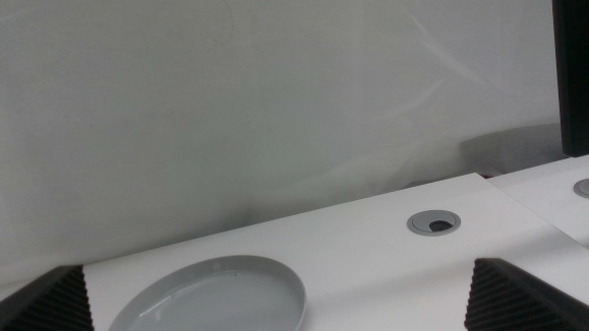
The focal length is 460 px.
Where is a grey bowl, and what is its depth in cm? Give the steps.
Location: (208, 310)
Endpoints: (127, 305), (304, 305)
Apparent span = 304 - 127 = 177 px
Real span ~ 18.0 cm
Depth = focal length * real span / apparent span = 460 * 18.0 / 177 = 46.8 cm
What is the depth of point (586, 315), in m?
0.086
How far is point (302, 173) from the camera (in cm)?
62.8
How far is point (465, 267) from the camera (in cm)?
43.9
